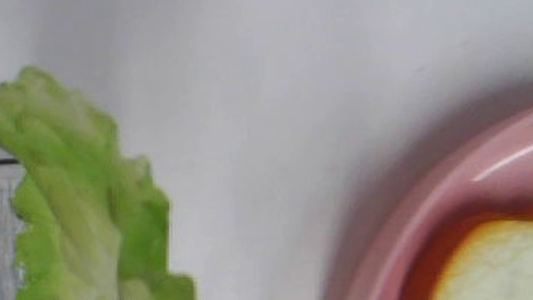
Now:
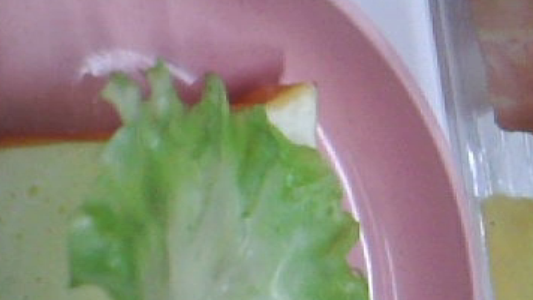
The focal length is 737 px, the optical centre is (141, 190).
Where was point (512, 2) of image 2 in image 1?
out of view
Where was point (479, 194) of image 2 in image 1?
out of view
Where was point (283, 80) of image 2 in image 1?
out of view
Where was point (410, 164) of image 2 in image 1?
out of view
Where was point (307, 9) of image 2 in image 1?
out of view
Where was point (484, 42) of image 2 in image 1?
out of view
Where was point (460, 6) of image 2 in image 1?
out of view
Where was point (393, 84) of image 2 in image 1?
out of view
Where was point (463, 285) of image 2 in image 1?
out of view
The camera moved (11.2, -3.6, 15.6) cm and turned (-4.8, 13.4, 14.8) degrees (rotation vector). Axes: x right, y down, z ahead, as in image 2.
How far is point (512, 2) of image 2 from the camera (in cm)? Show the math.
Match in image 1: out of view, so can't triangulate
Estimated depth ≈ 19.5 cm
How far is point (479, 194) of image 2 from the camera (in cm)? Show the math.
Match in image 1: out of view, so can't triangulate
Estimated depth ≈ 22.7 cm
